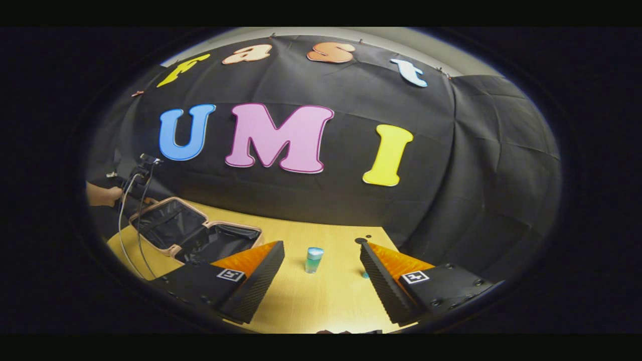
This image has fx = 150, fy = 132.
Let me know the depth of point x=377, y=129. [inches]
18.8
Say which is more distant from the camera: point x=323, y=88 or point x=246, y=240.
point x=246, y=240
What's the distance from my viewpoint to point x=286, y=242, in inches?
21.3
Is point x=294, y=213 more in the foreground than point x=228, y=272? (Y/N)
N
